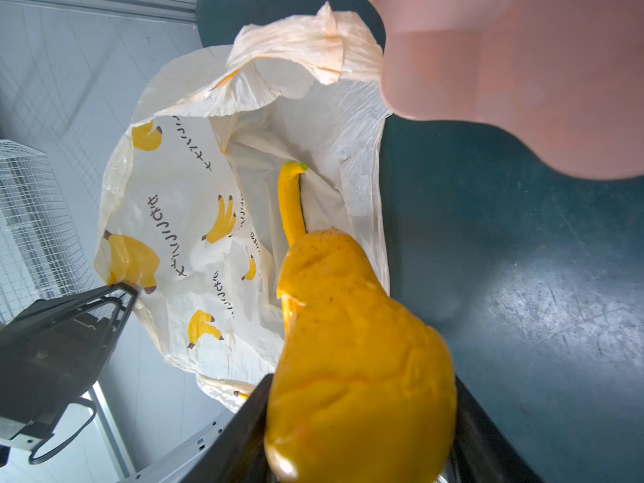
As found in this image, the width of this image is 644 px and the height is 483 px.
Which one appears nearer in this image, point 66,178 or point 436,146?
point 436,146

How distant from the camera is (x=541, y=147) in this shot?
90 millimetres

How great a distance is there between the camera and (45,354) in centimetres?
22.9

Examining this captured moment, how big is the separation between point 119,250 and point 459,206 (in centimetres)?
27.1

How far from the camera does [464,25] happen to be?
13.0 centimetres

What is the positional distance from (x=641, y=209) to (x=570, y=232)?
0.030 metres

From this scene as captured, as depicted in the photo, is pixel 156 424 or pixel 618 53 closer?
pixel 618 53

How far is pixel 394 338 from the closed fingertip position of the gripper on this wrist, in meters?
0.033

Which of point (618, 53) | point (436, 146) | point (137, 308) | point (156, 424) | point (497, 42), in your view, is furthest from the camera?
point (156, 424)

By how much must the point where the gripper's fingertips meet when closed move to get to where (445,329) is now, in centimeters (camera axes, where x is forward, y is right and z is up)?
(13.8, 10.1, -2.6)

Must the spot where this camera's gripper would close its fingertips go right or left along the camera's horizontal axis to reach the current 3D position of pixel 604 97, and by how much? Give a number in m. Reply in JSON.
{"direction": "right", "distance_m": 0.089}

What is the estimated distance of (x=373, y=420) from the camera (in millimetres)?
63

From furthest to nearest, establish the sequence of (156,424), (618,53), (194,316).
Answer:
(156,424) → (194,316) → (618,53)

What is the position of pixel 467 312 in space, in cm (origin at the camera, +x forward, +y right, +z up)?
(20.8, 11.9, -5.4)

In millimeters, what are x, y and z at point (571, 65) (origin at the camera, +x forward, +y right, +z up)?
(96, 102, 68)

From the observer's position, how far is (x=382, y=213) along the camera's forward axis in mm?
270

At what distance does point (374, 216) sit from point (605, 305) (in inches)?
6.97

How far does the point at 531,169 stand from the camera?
0.468ft

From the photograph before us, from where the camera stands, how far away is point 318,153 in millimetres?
337

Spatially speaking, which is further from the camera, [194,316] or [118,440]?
[118,440]

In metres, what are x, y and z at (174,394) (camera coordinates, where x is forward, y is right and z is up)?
(0.737, -0.357, -0.355)

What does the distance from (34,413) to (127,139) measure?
7.56 inches

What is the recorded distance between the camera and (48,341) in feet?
0.755

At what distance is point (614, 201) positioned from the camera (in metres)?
0.115

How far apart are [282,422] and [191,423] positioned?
86.7 centimetres

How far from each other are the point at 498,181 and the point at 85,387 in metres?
0.340

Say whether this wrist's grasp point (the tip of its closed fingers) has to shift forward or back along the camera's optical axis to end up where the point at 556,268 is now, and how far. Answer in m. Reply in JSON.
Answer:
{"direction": "forward", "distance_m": 0.049}
